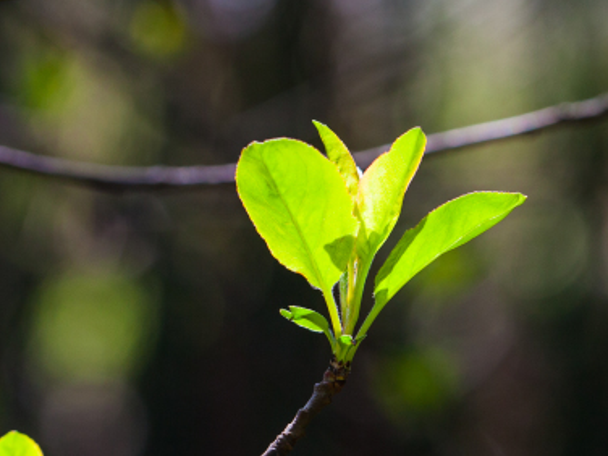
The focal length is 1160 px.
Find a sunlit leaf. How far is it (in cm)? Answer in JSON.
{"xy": [439, 240], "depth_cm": 15.8}
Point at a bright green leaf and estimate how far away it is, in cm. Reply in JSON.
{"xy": [298, 209], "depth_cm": 15.6}
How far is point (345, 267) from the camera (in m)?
0.16
